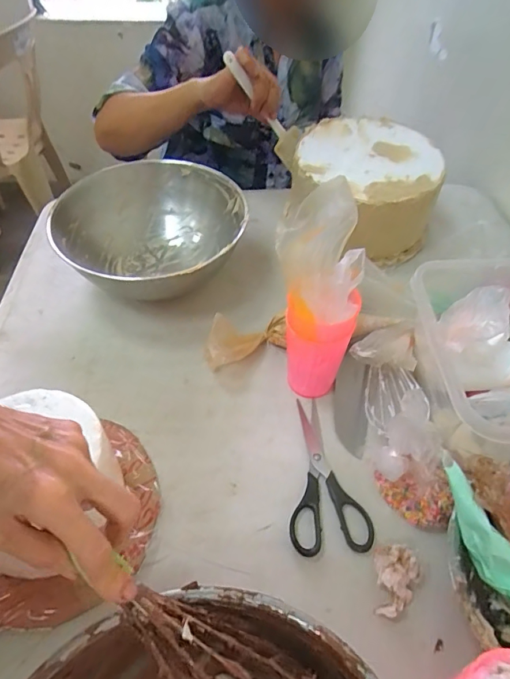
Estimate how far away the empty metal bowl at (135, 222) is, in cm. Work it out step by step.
Edges: (45, 228), (246, 227)
Actual span parallel to the image plane ≈ 27.2 cm
Apparent span = sqrt((246 - 45)^2 + (228 - 227)^2) = 201 px
Focal length ≈ 450 px
Distance from the camera = focal length * actual span / apparent span = 450 * 27.2 / 201 = 60.9 cm
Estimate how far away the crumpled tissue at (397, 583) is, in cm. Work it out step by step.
Edges: (393, 544), (395, 618)
Actual span parallel to the image plane ≈ 6.2 cm
Apparent span = sqrt((395 - 393)^2 + (618 - 544)^2) = 74 px
Distance from the camera = focal length * actual span / apparent span = 450 * 6.2 / 74 = 37.7 cm
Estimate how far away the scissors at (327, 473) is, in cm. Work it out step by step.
Edges: (314, 399), (314, 556)
Actual span parallel to the image plane ≈ 15.6 cm
Apparent span = 556 - 399 = 157 px
Distance from the camera = focal length * actual span / apparent span = 450 * 15.6 / 157 = 44.7 cm
